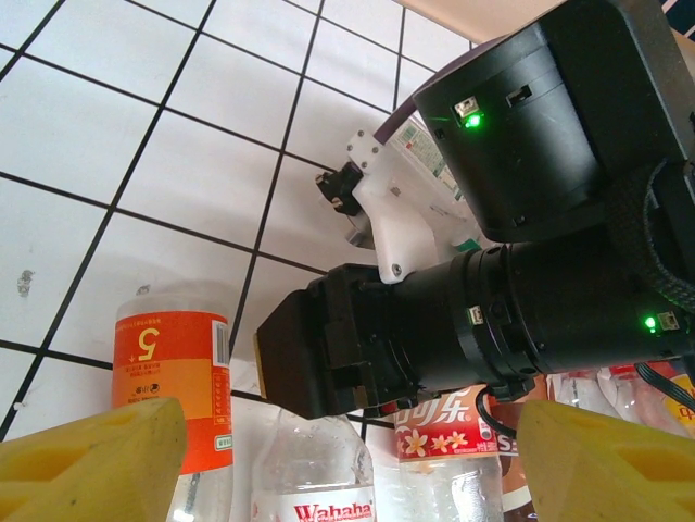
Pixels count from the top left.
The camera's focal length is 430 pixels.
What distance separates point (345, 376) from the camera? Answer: 18.5 cm
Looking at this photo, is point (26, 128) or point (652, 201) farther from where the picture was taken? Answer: point (26, 128)
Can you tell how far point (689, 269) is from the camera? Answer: 11.0 cm
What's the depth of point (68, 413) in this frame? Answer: 23.1 cm
